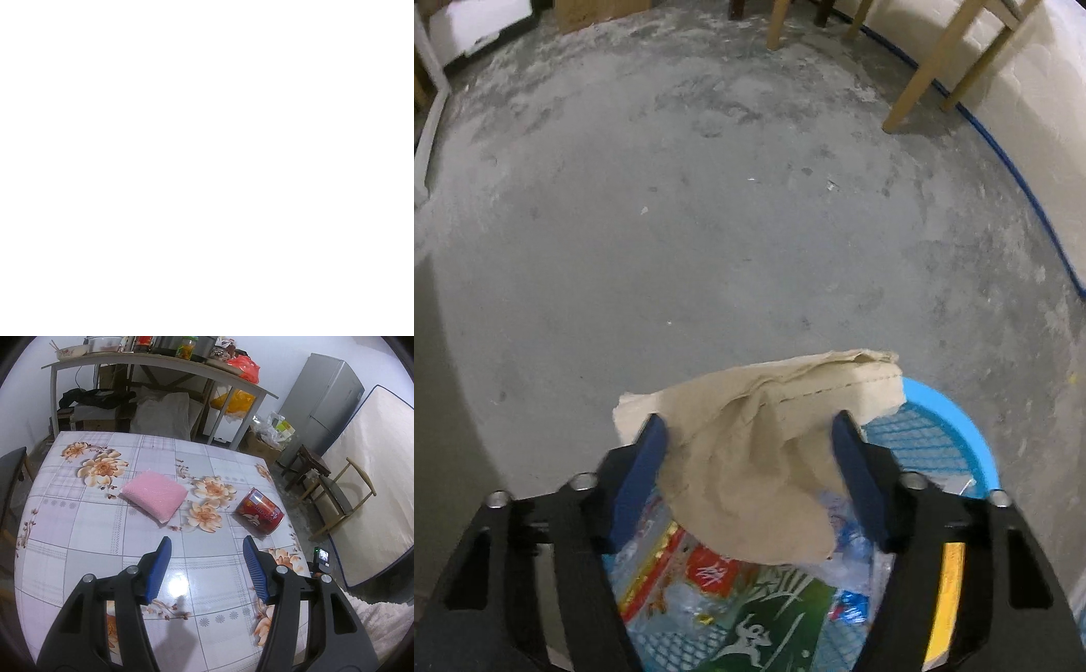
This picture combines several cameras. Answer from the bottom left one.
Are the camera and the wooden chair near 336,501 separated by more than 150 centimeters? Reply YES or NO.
NO

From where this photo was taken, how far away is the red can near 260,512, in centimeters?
Roughly 30.1 centimeters

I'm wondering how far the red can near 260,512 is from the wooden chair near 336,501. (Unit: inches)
Roughly 40.6 inches

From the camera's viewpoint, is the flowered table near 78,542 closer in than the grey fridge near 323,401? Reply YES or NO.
YES

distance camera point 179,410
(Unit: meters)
Roughly 1.069 meters

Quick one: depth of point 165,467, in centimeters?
Roughly 36.7 centimeters

